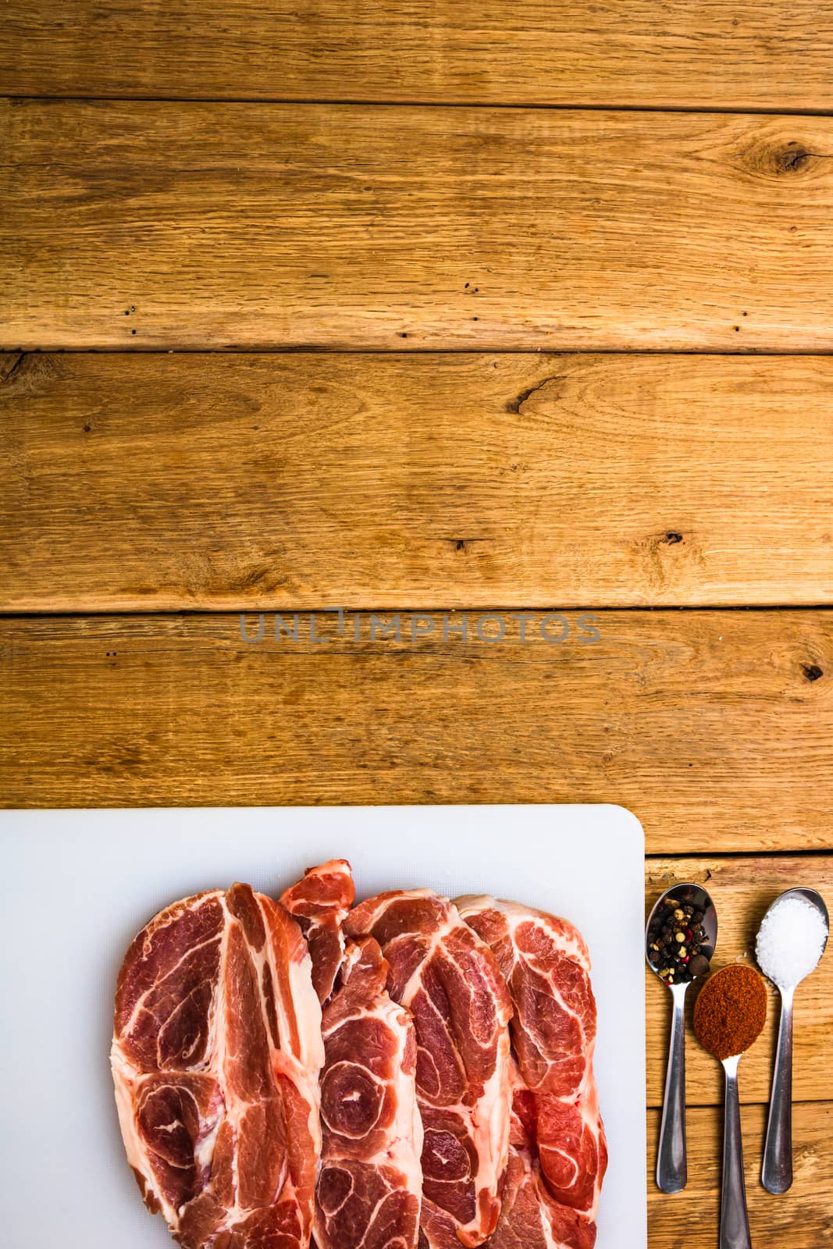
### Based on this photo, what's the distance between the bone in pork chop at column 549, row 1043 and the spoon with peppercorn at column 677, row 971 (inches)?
Approximately 3 inches

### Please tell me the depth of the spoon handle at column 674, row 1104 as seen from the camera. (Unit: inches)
Approximately 19 inches

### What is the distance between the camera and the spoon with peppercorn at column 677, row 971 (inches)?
Approximately 19 inches

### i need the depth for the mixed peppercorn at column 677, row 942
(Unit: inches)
Approximately 19 inches

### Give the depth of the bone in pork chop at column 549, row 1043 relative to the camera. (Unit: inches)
Approximately 18 inches

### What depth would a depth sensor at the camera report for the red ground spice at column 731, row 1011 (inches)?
Approximately 19 inches

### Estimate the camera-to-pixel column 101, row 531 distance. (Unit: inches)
Approximately 20 inches

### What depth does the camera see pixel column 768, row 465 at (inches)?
Approximately 20 inches

